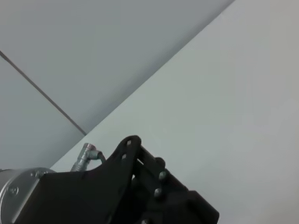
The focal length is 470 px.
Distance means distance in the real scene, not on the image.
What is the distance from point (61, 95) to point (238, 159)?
312 millimetres

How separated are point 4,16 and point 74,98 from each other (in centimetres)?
16.5

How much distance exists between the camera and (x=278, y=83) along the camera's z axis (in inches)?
22.43

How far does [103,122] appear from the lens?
737 millimetres

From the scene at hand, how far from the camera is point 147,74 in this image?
2.512ft

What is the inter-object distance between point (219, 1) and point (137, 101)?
0.208 metres

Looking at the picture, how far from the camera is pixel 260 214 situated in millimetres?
466

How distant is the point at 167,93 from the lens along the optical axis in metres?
0.690

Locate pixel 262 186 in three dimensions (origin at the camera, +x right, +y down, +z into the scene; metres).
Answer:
(0.113, 0.075, 0.486)

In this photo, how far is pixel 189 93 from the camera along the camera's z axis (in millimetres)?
660

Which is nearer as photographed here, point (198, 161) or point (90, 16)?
point (198, 161)

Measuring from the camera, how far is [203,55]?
70.1 cm

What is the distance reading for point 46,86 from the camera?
0.703m

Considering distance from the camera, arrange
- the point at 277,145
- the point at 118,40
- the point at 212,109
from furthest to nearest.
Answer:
the point at 118,40 → the point at 212,109 → the point at 277,145

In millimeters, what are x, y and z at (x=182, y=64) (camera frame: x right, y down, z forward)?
(51, -72, 718)

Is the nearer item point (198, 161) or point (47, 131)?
point (198, 161)

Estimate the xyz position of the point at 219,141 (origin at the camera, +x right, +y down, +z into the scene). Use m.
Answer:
(0.082, 0.035, 0.563)

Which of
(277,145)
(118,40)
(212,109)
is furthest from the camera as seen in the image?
(118,40)

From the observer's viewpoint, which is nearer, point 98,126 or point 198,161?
point 198,161

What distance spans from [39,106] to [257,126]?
336 millimetres

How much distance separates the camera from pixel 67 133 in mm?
751

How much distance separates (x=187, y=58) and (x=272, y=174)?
0.923ft

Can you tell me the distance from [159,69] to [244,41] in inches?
5.76
